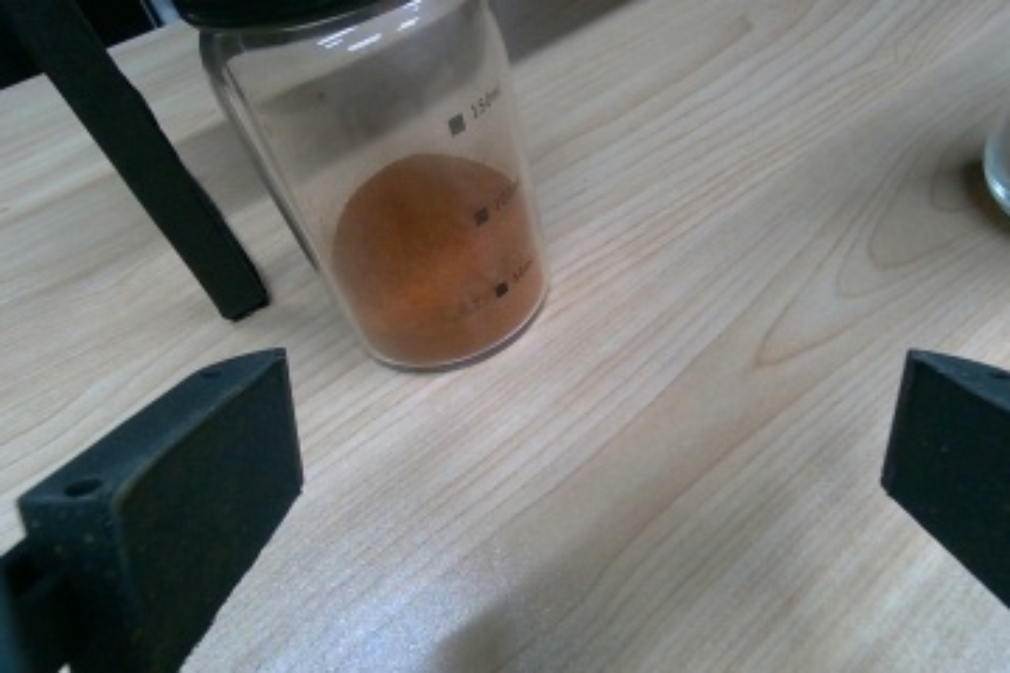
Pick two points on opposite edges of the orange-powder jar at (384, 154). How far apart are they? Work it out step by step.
Actual size: about 8.2 cm
Edge pixels: (278, 200), (515, 98)
Apparent size = sqrt((515 - 278)^2 + (200 - 98)^2) = 258 px
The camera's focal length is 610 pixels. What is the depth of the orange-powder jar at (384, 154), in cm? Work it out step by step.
Depth = focal length * actual size / apparent size = 610 * 8.2 / 258 = 19.4 cm
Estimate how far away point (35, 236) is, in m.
0.343
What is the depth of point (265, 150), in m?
0.176
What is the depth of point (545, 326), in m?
0.248
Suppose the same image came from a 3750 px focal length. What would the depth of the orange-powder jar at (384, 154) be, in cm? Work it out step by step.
Depth = focal length * actual size / apparent size = 3750 * 8.2 / 258 = 119.2 cm
